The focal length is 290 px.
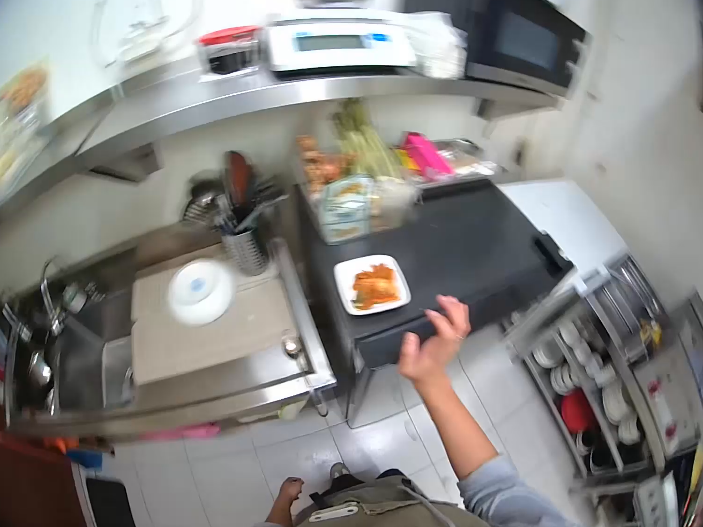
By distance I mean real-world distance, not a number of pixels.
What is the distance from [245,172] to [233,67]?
31.5 centimetres

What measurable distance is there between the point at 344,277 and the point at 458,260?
35.3cm

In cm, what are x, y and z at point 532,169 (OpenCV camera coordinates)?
(97.7, -50.7, 126.1)

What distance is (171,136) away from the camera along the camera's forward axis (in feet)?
2.019

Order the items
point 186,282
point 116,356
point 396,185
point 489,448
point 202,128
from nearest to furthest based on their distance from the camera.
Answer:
point 489,448 < point 396,185 < point 202,128 < point 186,282 < point 116,356

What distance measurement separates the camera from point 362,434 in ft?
3.991

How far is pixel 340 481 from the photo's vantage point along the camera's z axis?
1.031m

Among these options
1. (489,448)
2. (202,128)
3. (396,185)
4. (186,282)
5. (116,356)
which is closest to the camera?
(489,448)

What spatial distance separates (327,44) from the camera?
367 millimetres

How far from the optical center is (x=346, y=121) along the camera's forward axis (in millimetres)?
543

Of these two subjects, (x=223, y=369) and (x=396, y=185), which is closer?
(x=396, y=185)

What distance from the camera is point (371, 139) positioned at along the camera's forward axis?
533 mm

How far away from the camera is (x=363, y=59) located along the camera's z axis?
393 mm

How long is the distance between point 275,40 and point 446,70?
313 millimetres

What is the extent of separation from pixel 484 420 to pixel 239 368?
1.371 meters

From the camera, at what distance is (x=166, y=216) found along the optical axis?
76.4 cm

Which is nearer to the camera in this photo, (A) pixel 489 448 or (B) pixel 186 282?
(A) pixel 489 448

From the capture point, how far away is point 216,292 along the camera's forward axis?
2.369 ft

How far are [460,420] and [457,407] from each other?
22 millimetres

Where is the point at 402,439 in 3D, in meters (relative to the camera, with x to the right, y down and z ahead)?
(0.259, 0.891, 1.234)

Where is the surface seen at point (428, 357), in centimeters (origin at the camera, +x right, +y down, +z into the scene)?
(10.2, 12.5, 35.5)

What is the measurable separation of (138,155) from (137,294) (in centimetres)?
42.8
